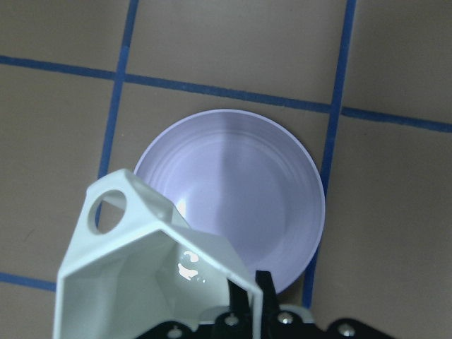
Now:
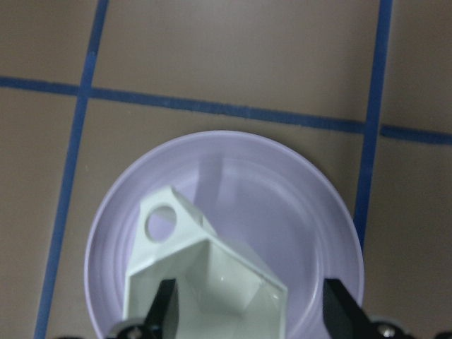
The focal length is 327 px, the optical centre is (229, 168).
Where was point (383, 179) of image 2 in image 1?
[342, 146]
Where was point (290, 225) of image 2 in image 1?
[275, 178]
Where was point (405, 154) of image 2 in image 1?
[358, 128]
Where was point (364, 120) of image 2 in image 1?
[330, 103]
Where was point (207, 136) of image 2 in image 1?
[216, 113]
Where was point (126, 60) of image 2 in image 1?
[152, 53]
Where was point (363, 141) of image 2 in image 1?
[329, 118]
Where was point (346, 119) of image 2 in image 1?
[317, 102]
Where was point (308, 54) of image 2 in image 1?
[291, 52]
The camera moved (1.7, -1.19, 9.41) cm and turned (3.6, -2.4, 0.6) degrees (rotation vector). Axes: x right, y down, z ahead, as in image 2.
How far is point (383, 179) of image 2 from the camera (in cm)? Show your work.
Match in image 1: (342, 146)
Lens distortion: small
With the camera's turn undone = (342, 146) rotated by (-3.6, 2.4, -0.6) degrees = (357, 165)
Disparity in x = 357 - 383 = -26 px
Pixels from centre = 357 - 229 = 128 px
Depth = (focal length * move right - pixels from centre * move ahead) / disparity = (327 * 1.7 - 128 * 9.41) / (-26) = (555.9 - 1204.48) / (-26) = -648.58 / (-26) = 24.9 cm
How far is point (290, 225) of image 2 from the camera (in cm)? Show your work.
Match in image 1: (275, 178)
Lens distortion: small
With the camera's turn undone = (275, 178) rotated by (-3.6, 2.4, -0.6) degrees = (289, 198)
Disparity in y = 198 - 225 = -27 px
Pixels from centre = 198 - 168 = 30 px
Depth = (focal length * move down - pixels from centre * move ahead) / disparity = (327 * (-1.19) - 30 * 9.41) / (-27) = (-389.13 - 282.3) / (-27) = -671.43 / (-27) = 24.9 cm
